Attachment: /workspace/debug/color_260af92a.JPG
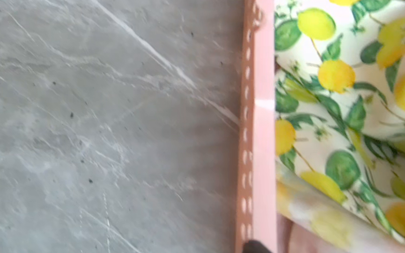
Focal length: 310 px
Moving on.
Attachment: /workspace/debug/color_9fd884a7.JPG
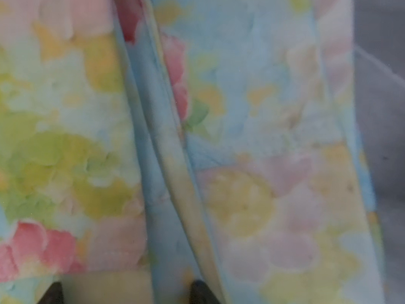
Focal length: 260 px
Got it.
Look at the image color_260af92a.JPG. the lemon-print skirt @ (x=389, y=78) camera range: 10 inches.
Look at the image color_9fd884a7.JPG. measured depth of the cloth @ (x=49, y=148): 3 inches.
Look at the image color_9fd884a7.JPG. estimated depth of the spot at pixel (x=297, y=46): 4 inches.
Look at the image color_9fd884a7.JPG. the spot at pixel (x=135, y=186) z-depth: 3 inches.
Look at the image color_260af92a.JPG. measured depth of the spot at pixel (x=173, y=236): 9 inches.
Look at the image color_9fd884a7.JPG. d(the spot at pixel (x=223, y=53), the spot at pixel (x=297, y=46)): 1 inch.
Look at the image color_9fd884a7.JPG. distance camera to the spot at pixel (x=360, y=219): 4 inches.
